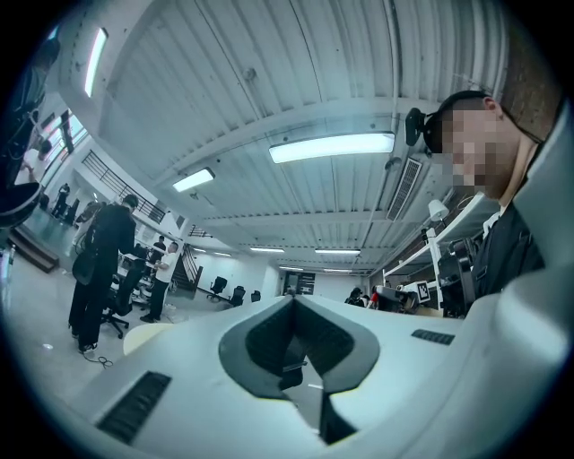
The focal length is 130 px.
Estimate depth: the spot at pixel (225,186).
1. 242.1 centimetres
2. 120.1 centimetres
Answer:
1
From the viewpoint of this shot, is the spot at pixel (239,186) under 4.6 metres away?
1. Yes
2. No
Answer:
1
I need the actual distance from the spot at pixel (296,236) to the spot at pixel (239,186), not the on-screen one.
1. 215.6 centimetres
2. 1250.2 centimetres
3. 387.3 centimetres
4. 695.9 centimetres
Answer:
1
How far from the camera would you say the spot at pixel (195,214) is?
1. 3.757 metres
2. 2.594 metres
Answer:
1
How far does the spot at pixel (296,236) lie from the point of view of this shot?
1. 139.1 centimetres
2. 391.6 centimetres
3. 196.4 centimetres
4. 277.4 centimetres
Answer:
2
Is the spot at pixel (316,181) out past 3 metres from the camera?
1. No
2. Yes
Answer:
1
